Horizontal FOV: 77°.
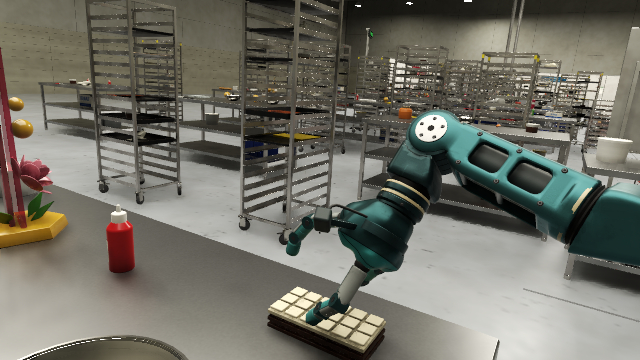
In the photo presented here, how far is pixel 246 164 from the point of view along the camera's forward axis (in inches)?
121.66

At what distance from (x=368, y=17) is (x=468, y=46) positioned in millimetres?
8974

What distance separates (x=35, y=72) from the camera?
15.466m

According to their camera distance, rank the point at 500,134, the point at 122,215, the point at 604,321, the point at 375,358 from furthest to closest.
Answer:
1. the point at 500,134
2. the point at 604,321
3. the point at 122,215
4. the point at 375,358

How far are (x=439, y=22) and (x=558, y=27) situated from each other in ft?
27.259

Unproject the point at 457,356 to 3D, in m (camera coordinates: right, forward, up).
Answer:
(0.183, 0.532, -0.235)

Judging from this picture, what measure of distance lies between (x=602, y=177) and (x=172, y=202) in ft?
20.557

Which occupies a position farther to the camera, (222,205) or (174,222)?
(222,205)

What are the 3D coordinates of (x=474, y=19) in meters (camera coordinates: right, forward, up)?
(11.707, 30.285, 12.162)

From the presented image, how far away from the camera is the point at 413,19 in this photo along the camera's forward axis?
1283.98 inches

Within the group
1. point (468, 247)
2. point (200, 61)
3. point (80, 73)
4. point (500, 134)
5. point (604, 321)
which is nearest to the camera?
point (604, 321)

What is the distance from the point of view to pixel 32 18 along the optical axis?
49.955 feet

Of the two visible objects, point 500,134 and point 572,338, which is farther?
point 500,134

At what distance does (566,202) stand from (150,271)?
640mm

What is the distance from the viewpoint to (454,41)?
3129.4 cm

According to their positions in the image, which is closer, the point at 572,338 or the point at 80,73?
the point at 572,338

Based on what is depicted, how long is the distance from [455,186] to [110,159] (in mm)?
3466

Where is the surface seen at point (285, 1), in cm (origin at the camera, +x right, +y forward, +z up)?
(-23.2, 268.7, 120.0)

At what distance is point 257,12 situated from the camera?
84.114 ft

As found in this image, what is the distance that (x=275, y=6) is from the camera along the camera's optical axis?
2.902m

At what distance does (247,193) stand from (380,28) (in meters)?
33.233

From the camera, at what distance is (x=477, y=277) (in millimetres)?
2646

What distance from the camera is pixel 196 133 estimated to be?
26.522 feet
